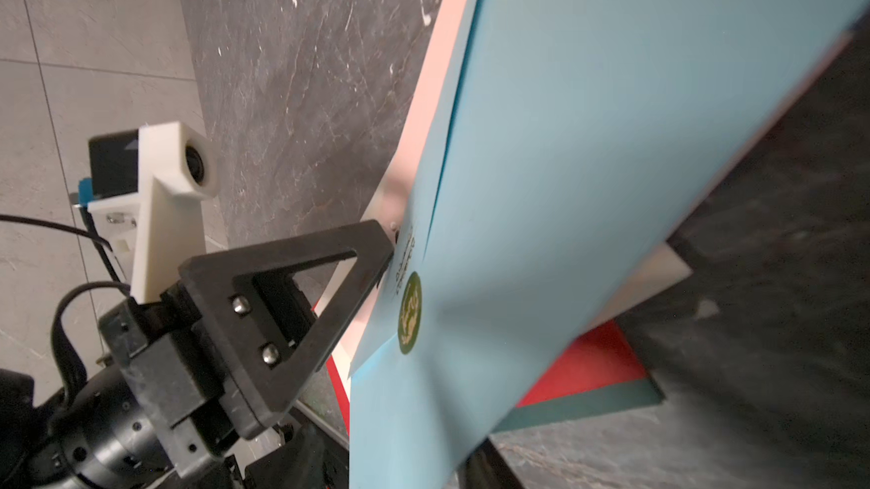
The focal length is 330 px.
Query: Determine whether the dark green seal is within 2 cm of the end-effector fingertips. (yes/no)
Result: No
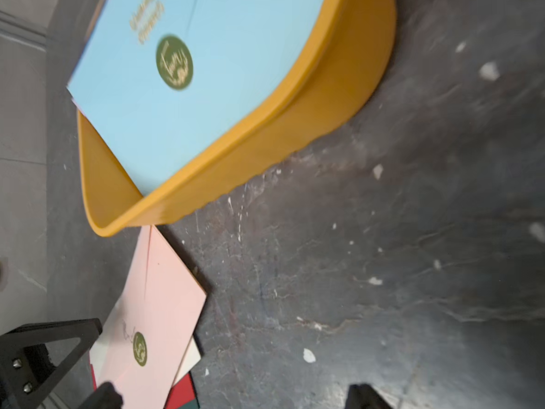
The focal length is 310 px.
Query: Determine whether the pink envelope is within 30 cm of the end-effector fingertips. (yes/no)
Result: Yes
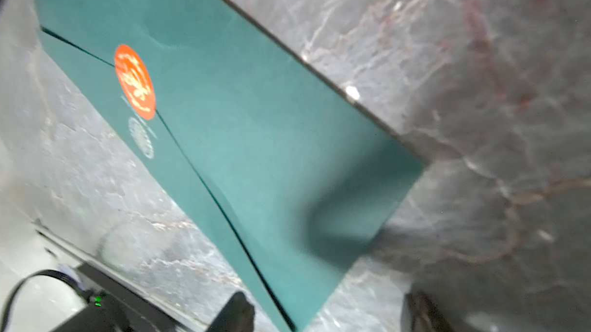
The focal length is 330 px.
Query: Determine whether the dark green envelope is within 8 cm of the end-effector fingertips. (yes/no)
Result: Yes
